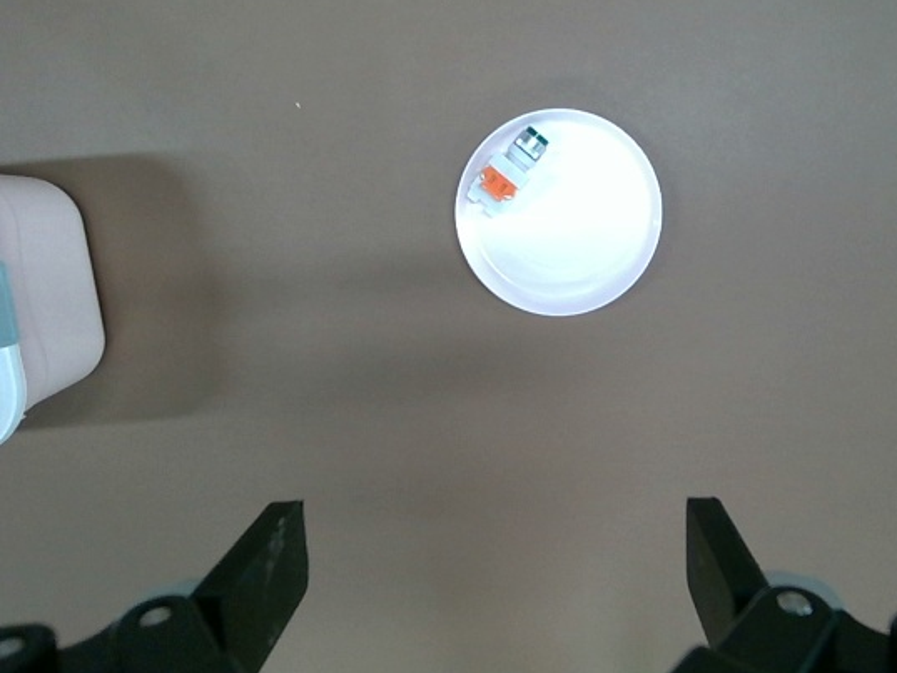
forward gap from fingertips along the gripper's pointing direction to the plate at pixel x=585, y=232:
43.8 cm
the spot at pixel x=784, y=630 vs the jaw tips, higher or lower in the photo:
lower
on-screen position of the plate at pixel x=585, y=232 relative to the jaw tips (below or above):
above
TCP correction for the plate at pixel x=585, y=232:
5.8 cm to the right; 4.9 cm up
